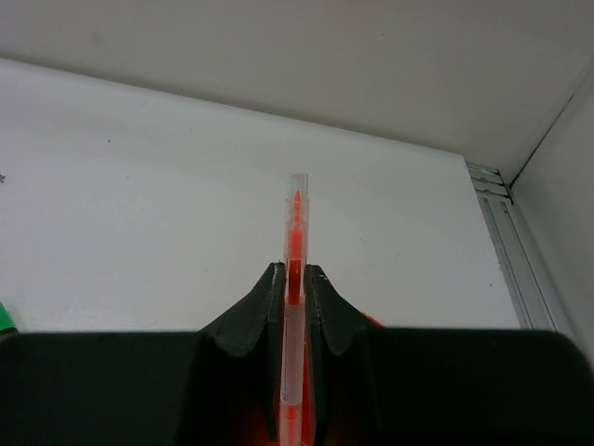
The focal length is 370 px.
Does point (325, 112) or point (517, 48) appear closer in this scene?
point (517, 48)

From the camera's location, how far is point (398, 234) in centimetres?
46.1

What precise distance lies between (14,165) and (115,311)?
0.825 feet

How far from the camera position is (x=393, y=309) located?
383 mm

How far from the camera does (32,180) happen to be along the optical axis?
426 millimetres

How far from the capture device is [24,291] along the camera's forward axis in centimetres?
33.2

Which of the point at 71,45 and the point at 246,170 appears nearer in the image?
the point at 246,170

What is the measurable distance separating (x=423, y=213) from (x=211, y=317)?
31.5 cm

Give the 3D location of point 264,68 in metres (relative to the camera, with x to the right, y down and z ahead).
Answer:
(-0.044, -0.233, 0.555)

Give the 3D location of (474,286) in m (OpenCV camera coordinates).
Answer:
(0.211, 0.076, 0.423)

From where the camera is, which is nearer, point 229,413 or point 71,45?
point 229,413

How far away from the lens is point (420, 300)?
1.303 ft

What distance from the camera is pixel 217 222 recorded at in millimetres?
428

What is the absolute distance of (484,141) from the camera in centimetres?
59.8

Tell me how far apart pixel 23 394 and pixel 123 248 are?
15.11 inches

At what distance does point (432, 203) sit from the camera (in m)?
0.515

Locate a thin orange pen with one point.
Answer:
[295, 209]

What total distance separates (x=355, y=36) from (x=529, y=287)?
403mm
